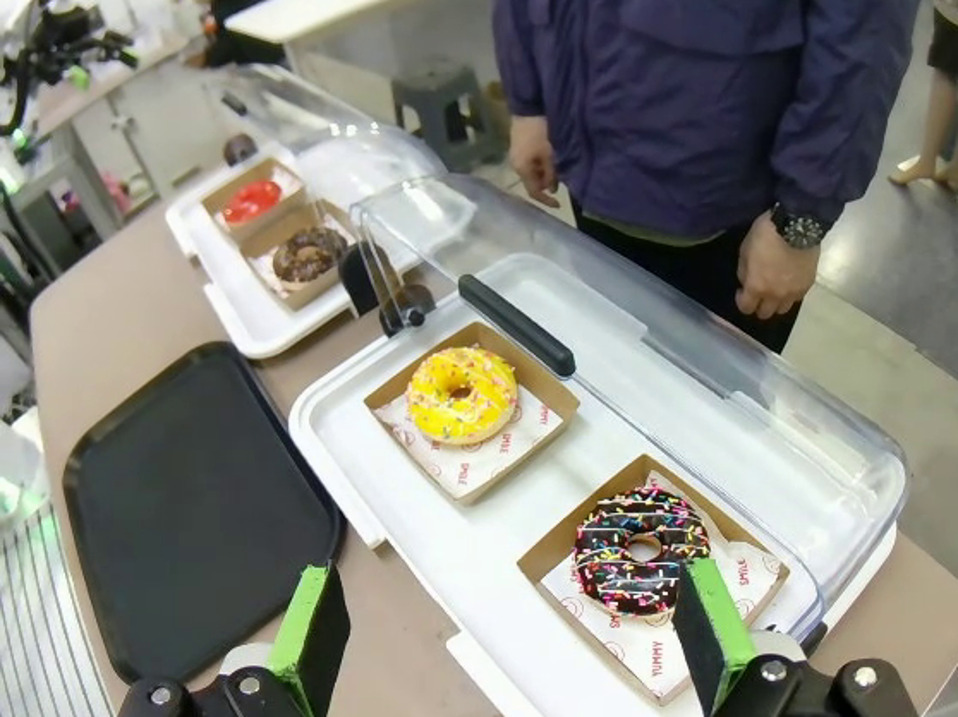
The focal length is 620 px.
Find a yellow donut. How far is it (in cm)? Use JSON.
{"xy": [464, 393], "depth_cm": 52.6}
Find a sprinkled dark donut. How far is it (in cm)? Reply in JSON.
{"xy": [311, 254], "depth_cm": 67.8}
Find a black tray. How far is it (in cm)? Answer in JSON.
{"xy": [200, 513], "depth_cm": 50.9}
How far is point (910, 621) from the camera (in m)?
0.38
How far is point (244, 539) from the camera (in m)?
0.49
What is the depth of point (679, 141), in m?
0.58
